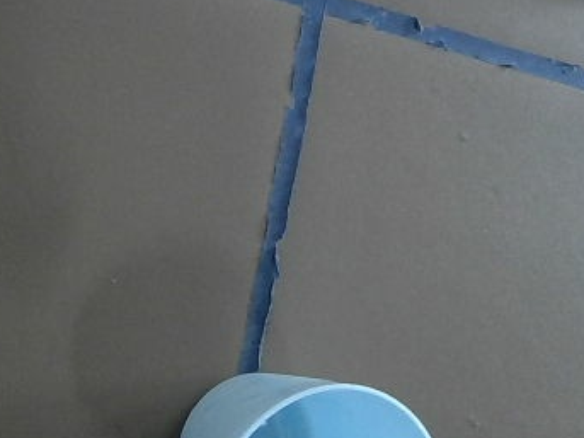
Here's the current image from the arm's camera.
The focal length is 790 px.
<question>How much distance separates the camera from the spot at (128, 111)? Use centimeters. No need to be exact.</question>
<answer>about 30 cm</answer>
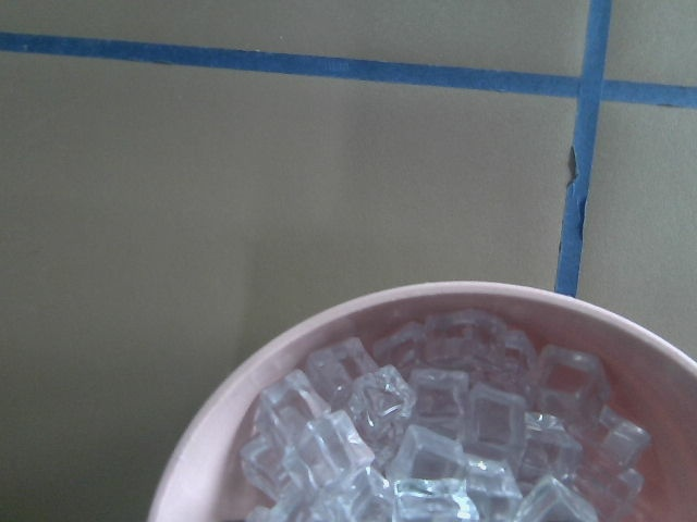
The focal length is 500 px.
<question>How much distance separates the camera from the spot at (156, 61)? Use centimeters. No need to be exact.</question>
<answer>about 26 cm</answer>
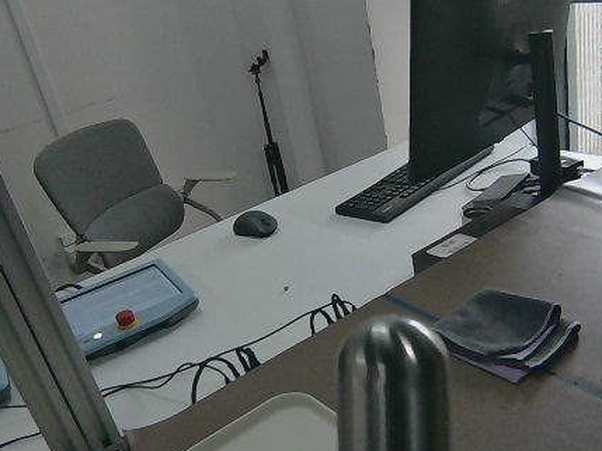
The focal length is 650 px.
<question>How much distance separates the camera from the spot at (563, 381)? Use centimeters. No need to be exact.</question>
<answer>about 63 cm</answer>
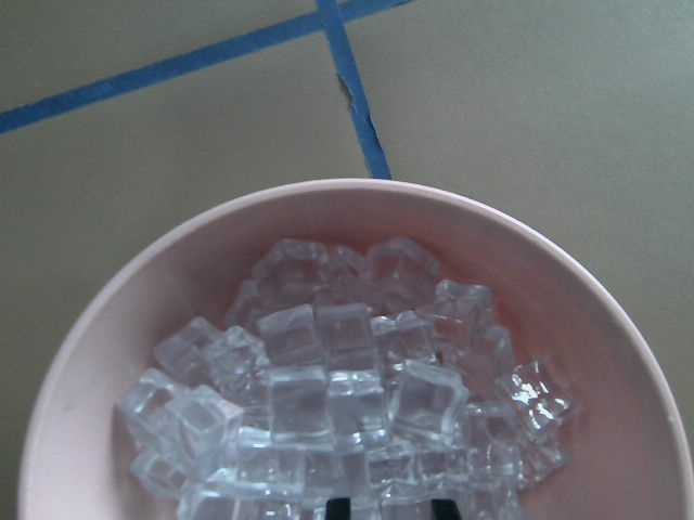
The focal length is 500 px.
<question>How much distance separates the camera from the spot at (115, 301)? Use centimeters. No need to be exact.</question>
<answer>about 16 cm</answer>
